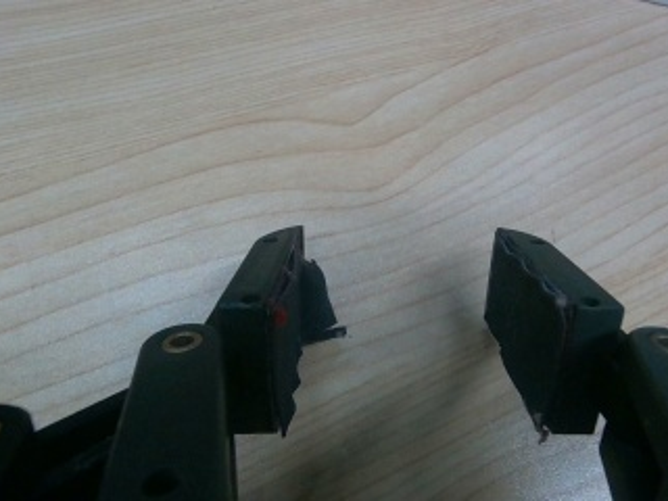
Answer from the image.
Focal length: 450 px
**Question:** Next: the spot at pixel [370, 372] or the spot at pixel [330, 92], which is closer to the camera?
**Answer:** the spot at pixel [370, 372]

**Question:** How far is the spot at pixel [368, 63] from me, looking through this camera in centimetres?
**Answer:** 15.0 cm

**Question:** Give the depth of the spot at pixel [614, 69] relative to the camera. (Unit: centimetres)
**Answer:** 14.8 cm

